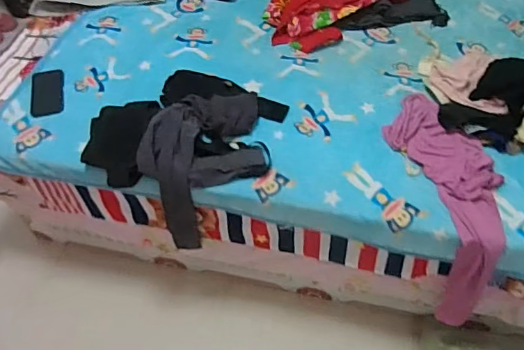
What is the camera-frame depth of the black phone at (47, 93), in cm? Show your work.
Opposite edges: (47, 70), (47, 116)
Real size across the line of sight ≈ 12.6 cm
Size in the image = 116 - 70 = 46 px
Focal length ≈ 480 px
Distance from the camera = focal length · real size / size in the image = 480 · 12.6 / 46 = 131.5 cm
